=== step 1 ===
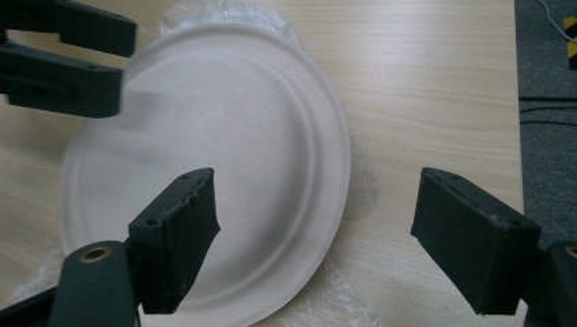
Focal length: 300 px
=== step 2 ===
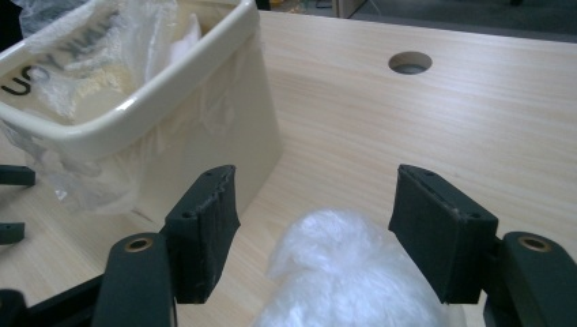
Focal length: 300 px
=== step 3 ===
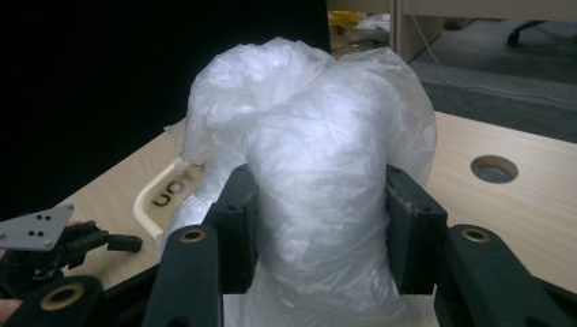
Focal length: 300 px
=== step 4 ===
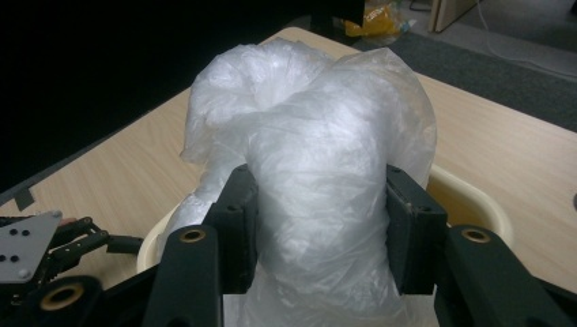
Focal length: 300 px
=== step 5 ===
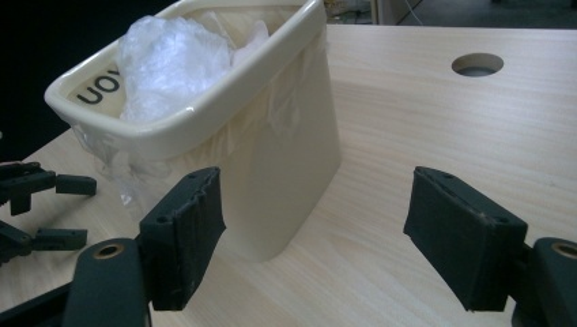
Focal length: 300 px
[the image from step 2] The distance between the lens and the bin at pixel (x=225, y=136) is 21.1cm.
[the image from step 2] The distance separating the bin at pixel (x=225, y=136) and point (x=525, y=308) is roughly 18.7cm.
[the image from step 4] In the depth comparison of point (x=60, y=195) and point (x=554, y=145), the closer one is point (x=554, y=145).
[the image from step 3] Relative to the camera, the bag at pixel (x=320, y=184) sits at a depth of 8.5cm.
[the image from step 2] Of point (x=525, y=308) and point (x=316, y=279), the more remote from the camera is point (x=316, y=279).
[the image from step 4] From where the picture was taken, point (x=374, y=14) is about 171.3cm away.
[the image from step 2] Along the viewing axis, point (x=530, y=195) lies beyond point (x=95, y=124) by 9.1cm.
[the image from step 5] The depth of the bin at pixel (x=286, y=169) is 20.8cm.
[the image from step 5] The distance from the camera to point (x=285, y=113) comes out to 18.5cm.
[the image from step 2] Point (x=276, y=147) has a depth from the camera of 28.8cm.
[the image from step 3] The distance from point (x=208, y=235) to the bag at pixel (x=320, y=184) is 3.4cm.
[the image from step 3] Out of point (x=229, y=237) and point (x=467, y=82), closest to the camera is point (x=229, y=237).
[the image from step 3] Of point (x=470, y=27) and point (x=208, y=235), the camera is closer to point (x=208, y=235).
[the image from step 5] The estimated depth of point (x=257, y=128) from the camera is 16.8cm.
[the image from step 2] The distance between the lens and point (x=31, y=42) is 22.1cm.
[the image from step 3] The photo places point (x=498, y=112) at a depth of 134.5cm.
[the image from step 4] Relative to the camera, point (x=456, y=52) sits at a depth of 144.7cm.
